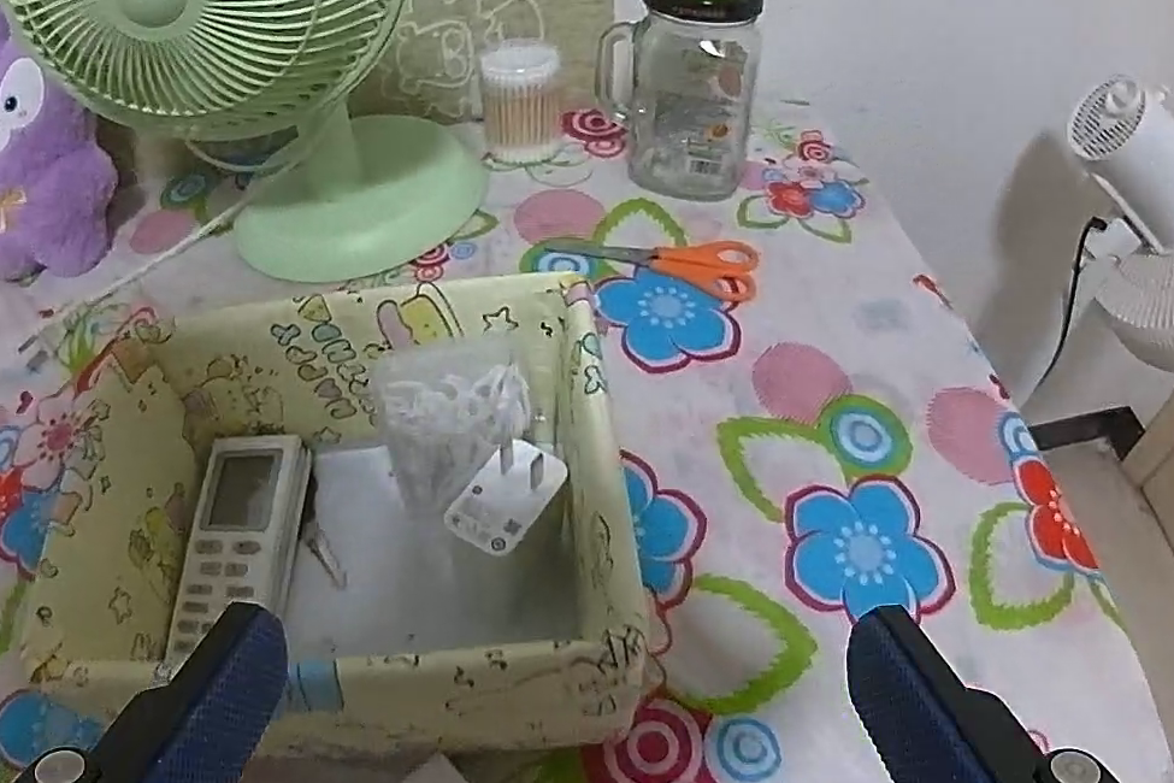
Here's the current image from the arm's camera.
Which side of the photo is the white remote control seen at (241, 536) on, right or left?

Left

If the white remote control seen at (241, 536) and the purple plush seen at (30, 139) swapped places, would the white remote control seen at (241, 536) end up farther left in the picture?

Yes

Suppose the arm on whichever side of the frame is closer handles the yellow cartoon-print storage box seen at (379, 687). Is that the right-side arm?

No

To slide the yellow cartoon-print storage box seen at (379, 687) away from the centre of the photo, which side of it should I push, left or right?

Right

